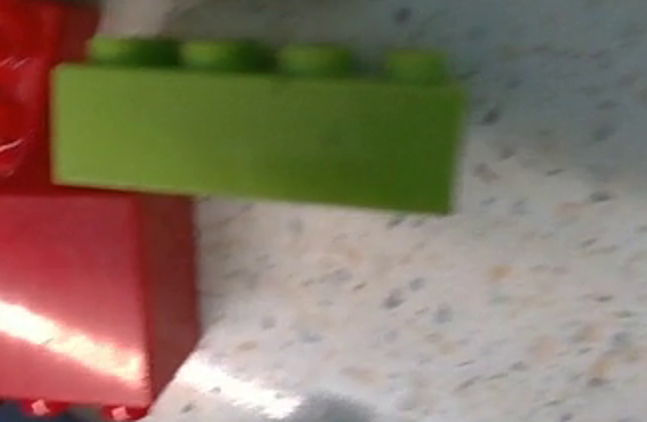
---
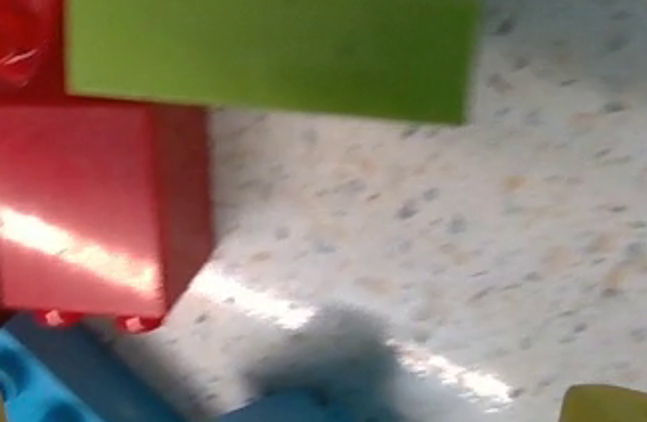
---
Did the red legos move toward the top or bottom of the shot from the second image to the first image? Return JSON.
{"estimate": "bottom"}
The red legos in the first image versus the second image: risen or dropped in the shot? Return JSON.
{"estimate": "dropped"}
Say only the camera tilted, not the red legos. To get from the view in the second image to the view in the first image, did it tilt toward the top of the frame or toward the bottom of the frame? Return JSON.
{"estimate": "toward the top of the frame"}
